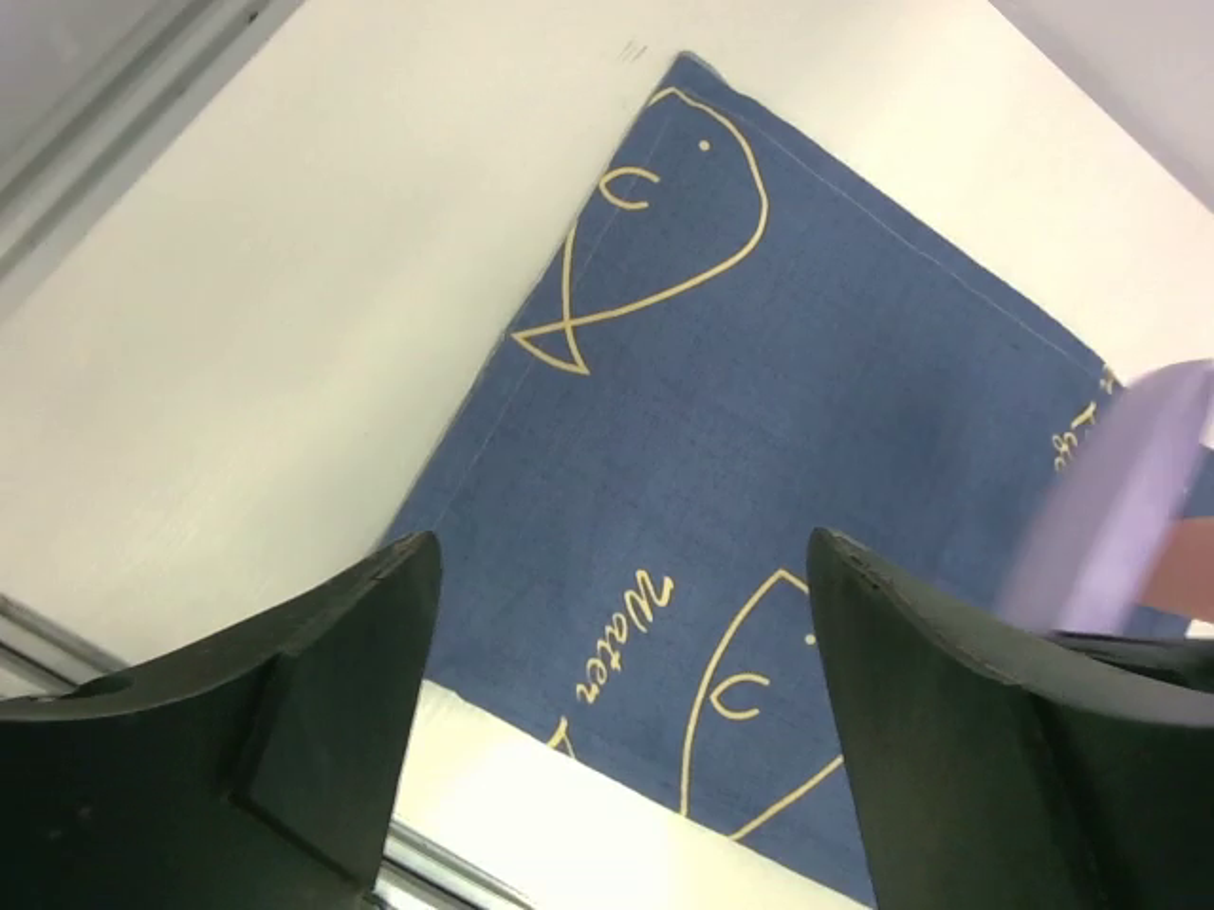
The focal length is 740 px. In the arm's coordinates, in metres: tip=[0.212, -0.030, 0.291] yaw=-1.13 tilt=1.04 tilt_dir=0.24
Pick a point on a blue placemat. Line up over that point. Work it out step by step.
Blue placemat: pixel (748, 359)
Spot straight below the gripper: (467, 554)
Offset right in the image ≈ 0.174 m
Offset up in the image ≈ 0.123 m
Image right, in the arm's axes = (cos(yaw), sin(yaw)) = (cos(-1.13), sin(-1.13)) = (0.427, -0.904)
Image up, in the arm's axes = (-sin(yaw), cos(yaw)) = (0.904, 0.427)
Move = offset right × image right + offset up × image up = 0.174 × (0.427, -0.904) + 0.123 × (0.904, 0.427) = (0.185, -0.105) m
Goal = tip + move = (0.212, -0.030) + (0.185, -0.105) = (0.397, -0.135) m
Length of the move = √(0.185² + (-0.105)²) = 0.213 m
Lined up to begin with (within 0.02 m)? 0.213 ≥ 0.02, so no
